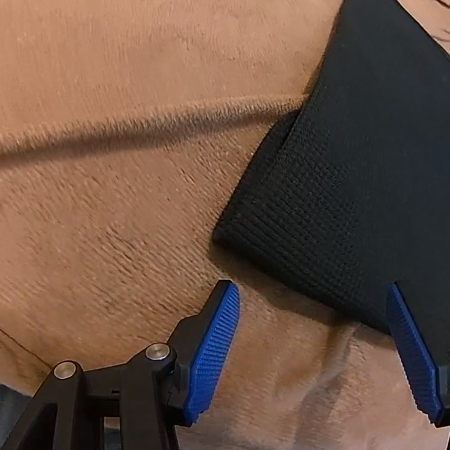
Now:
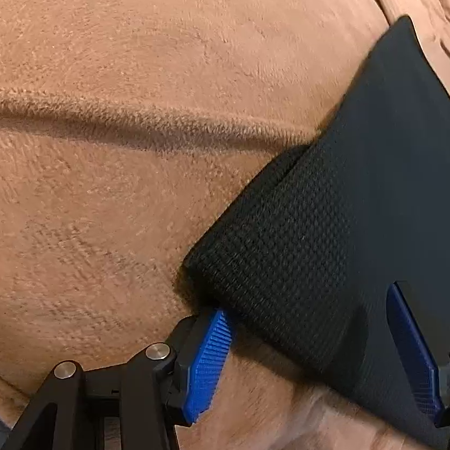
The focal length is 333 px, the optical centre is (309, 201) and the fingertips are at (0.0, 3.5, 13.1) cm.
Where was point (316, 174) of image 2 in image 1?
[310, 136]
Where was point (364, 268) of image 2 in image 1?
[369, 216]
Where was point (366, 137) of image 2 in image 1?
[350, 92]
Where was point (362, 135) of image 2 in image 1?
[346, 91]
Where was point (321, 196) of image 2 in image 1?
[319, 154]
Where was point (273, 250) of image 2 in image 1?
[287, 209]
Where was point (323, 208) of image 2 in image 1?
[323, 164]
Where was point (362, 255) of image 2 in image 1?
[365, 204]
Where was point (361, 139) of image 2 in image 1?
[346, 94]
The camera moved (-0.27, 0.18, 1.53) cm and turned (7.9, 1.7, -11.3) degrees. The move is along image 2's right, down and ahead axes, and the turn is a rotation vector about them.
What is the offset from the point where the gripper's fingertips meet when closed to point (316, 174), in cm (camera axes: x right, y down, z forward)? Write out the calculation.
Match in image 1: (310, 136)
Lens distortion: small
With the camera's turn undone = (310, 136) rotated by (-7.9, -1.7, 11.3) degrees = (308, 183)
Shift in y = 183 − 174 = 9 px, too small to triangulate
Depth by eye ≈ 14.8 cm
Right of the camera = (x − centre x) × depth ÷ focal length = (316 − 309) × 14.8 ÷ 333 = 0.3 cm
Down from the camera = (y − centre y) × depth ÷ focal length = (174 − 201) × 14.8 ÷ 333 = -1.2 cm
From the fingertips = (right, down, depth) − fingertips = (0.3, -1.2, 14.8) − (0.0, 3.5, 13.1) = (0.3, -4.7, 1.7) cm
Between the fingers? no
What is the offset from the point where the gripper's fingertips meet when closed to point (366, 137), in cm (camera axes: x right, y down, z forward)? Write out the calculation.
Match in image 1: (350, 92)
Lens distortion: too large to triangulate
Depth by eye ≈ 19.0 cm
Right of the camera = (x − centre x) × depth ÷ focal length = (366 − 309) × 19.0 ÷ 333 = 3.3 cm
Down from the camera = (y − centre y) × depth ÷ focal length = (137 − 201) × 19.0 ÷ 333 = -3.7 cm
From the fingertips = (right, down, depth) − fingertips = (3.3, -3.7, 19.0) − (0.0, 3.5, 13.1) = (3.3, -7.2, 5.9) cm
Between the fingers? no
